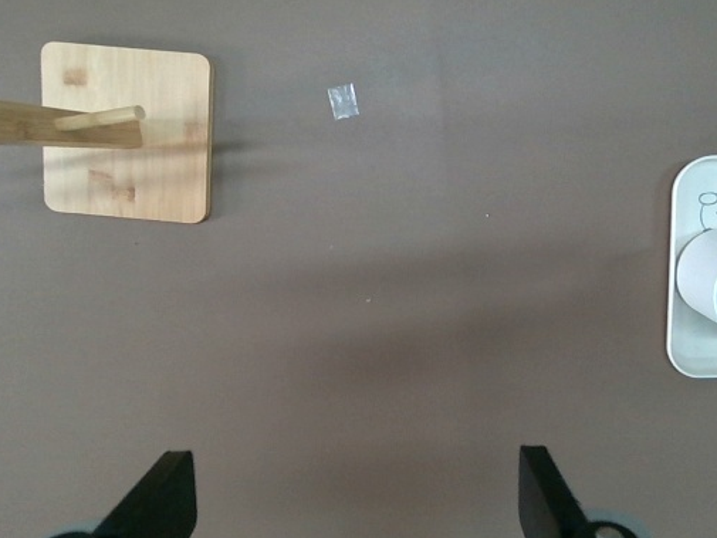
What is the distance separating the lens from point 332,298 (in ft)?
1.830

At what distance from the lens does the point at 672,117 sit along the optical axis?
49.2 centimetres

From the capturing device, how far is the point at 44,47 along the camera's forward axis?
0.534 metres

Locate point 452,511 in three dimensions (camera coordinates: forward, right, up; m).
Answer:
(0.590, 0.101, -0.260)

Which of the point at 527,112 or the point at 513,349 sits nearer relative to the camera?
the point at 527,112

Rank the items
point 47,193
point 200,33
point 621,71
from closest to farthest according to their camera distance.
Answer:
1. point 621,71
2. point 200,33
3. point 47,193

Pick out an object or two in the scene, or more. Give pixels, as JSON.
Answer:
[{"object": "small clear scrap", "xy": [344, 102]}]

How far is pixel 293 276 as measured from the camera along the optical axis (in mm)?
557

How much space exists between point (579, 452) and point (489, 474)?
0.098 metres

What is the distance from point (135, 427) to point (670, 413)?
0.562m

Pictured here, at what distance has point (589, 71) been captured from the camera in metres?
0.492

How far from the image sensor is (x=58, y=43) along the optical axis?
53.2cm

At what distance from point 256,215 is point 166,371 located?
19.3 centimetres

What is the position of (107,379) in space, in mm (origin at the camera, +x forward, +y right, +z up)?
(599, -264, -116)

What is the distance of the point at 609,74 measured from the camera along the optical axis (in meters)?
0.490

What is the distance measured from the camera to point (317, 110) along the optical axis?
52.4cm

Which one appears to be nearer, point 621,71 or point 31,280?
point 621,71

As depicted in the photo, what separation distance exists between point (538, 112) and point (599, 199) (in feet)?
0.335
